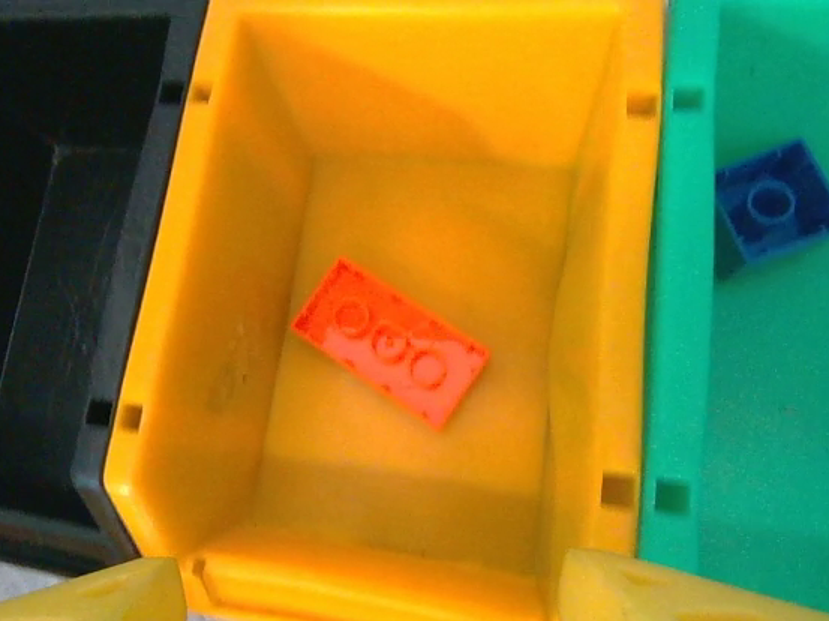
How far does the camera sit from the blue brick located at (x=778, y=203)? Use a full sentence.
The blue brick located at (x=778, y=203) lies at roughly 179 mm from the camera.

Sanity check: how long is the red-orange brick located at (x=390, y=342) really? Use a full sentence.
Tip to tip, the red-orange brick located at (x=390, y=342) measures about 63 mm.

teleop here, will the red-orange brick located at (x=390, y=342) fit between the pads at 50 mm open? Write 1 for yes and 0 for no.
1

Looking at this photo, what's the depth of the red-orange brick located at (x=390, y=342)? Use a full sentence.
The red-orange brick located at (x=390, y=342) has a depth from the camera of 203 mm.

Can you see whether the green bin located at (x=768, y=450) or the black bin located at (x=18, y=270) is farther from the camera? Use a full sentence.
Between the green bin located at (x=768, y=450) and the black bin located at (x=18, y=270), the one lying at greater depth is the black bin.

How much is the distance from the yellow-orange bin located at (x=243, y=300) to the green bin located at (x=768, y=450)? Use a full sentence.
The direct distance between the yellow-orange bin located at (x=243, y=300) and the green bin located at (x=768, y=450) works out to 172 mm.

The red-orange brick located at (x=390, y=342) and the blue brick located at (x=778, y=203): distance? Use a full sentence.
distance from the red-orange brick located at (x=390, y=342) to the blue brick located at (x=778, y=203) is roughly 128 mm

